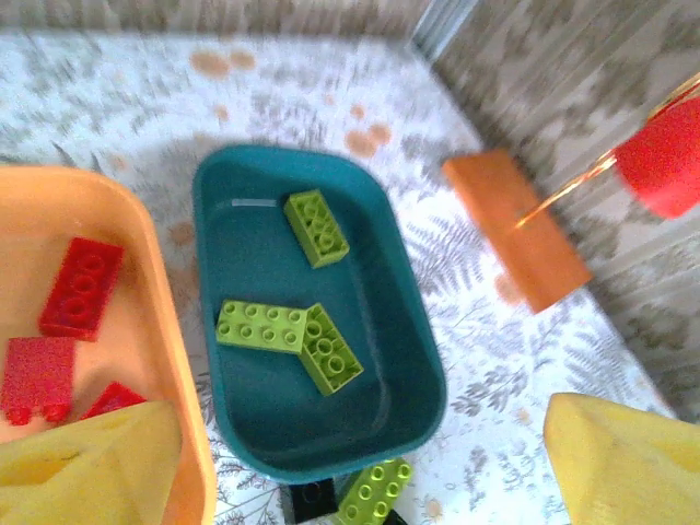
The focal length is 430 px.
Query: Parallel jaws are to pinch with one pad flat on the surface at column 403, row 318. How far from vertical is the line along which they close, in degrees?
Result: 86
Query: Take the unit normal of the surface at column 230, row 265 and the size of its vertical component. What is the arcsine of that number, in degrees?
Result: 87
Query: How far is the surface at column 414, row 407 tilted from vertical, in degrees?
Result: 5
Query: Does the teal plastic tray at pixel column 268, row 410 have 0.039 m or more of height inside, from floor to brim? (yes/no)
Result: yes
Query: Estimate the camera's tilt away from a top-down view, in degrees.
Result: 39
